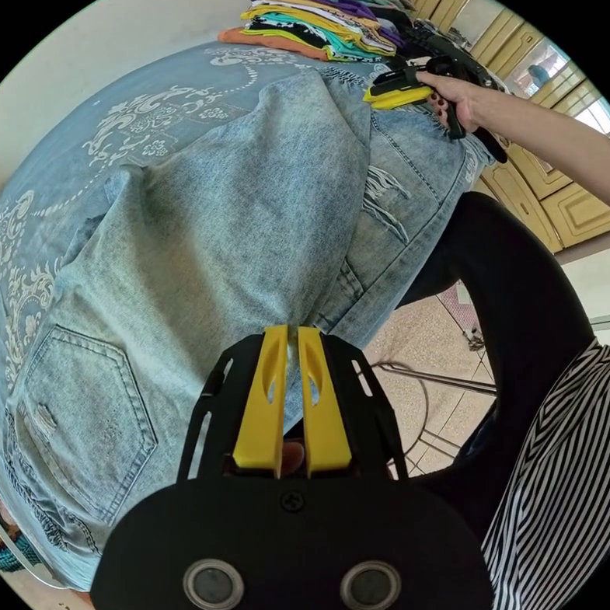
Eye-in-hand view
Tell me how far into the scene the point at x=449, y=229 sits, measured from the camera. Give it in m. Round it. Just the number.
0.34
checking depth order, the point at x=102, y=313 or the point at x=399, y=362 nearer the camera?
point at x=102, y=313
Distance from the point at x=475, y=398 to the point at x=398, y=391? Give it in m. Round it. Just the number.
0.57
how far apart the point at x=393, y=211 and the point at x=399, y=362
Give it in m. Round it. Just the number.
0.75
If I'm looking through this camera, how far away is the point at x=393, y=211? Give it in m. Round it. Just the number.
0.25
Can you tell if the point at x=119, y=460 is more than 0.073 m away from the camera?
Yes.
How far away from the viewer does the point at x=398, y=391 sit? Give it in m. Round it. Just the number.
0.84
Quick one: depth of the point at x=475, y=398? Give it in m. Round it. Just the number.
0.93
